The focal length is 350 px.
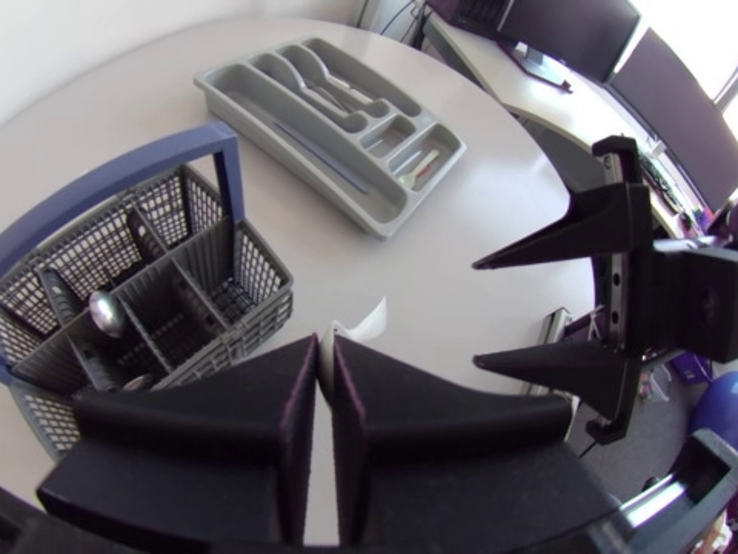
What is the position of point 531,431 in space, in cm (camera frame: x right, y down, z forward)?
(2.3, 2.2, 4.2)

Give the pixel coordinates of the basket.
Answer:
(177, 245)

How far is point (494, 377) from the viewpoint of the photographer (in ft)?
1.327

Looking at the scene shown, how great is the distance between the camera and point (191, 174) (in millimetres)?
256

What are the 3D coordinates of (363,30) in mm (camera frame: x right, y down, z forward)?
(7, -651, 760)

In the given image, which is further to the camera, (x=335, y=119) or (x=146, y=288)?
(x=335, y=119)

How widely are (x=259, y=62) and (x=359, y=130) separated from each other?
20.7cm

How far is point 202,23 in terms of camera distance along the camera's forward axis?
1.881 ft

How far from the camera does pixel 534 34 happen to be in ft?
2.901

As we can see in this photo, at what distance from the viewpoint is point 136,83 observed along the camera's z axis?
0.427 metres

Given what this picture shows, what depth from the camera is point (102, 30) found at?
0.374m

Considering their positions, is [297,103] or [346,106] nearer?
[297,103]

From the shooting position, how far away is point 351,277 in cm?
39.9

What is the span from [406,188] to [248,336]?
29.1 centimetres

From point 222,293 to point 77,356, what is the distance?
168 mm

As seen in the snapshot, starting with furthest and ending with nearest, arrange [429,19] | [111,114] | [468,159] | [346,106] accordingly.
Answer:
[429,19], [468,159], [346,106], [111,114]

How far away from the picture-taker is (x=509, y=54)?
3.459ft

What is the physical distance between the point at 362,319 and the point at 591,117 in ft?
4.397

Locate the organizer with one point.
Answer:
[337,114]

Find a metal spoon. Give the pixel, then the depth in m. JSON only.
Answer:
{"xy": [108, 313], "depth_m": 0.179}
